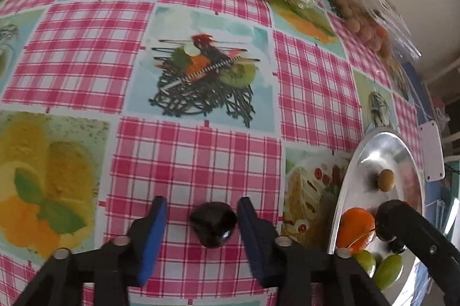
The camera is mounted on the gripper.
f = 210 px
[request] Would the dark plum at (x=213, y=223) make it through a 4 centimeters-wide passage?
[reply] Yes
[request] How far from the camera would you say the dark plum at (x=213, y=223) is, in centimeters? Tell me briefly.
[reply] 11.5 centimeters, roughly.
